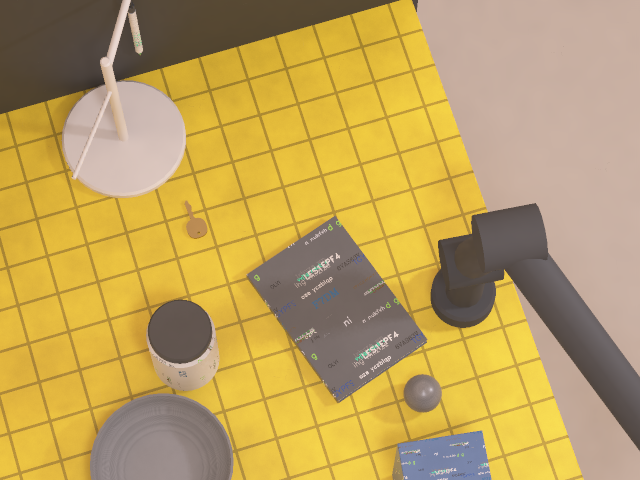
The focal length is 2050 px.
Prompt: Calculate the distance from the ball seen at column 422, row 393 to the pen seen at column 135, row 29. Use metres.
Response: 0.6

Prompt: Would the jar seen at column 183, row 345 be more than 1 metre from the camera in this shot?
Response: Yes

Prompt: How far off is the book seen at column 336, row 309 from the jar seen at column 183, row 345? Use metres.
Response: 0.2

Prompt: How far is the book seen at column 336, row 309 from me, looking through this camera? Use metres.
Response: 2.5

Prompt: Camera distance of the surface at column 490, row 452? Use metres.
Response: 2.5

Prompt: Depth to the pen seen at column 135, row 29, please. Use metres.
Response: 2.5

Prompt: Camera-to-ball seen at column 422, row 393 range? Use metres.
Response: 2.4

